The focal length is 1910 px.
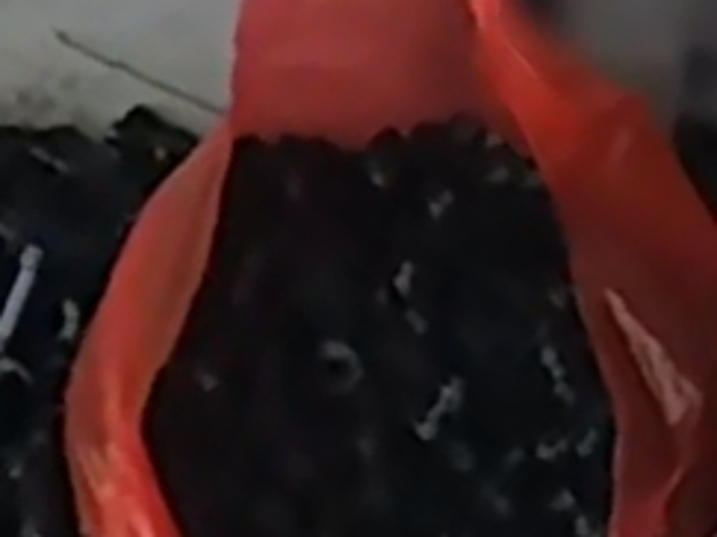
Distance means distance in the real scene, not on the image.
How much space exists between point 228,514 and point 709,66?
381 millimetres

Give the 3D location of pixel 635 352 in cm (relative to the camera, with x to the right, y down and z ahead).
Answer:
(9.7, 2.9, 66.4)

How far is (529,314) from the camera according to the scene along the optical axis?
2.219ft

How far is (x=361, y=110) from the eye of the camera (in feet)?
2.515

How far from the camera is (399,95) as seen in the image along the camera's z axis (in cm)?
75.7

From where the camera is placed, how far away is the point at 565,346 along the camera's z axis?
65.3cm

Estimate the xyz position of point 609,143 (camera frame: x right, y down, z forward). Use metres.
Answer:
(0.089, -0.045, 0.676)

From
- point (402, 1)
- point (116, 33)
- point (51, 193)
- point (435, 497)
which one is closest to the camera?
point (435, 497)

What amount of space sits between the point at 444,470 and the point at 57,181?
0.263m

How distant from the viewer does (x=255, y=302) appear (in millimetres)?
673

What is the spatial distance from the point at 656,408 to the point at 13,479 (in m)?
0.227

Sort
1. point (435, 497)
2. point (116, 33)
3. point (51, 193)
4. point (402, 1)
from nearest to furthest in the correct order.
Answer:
1. point (435, 497)
2. point (402, 1)
3. point (51, 193)
4. point (116, 33)

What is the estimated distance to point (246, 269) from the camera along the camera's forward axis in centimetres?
67.9

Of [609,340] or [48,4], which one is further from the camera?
[48,4]

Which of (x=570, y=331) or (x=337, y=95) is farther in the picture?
(x=337, y=95)

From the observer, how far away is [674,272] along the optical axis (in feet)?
2.219

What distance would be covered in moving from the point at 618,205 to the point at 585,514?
0.115m

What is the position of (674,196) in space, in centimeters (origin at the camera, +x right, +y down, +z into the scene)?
(11.5, -2.7, 69.0)

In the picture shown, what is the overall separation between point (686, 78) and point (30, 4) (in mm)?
302

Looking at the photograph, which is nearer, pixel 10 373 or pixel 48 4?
pixel 10 373

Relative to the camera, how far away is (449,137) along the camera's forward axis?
746 millimetres

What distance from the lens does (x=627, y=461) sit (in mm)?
626
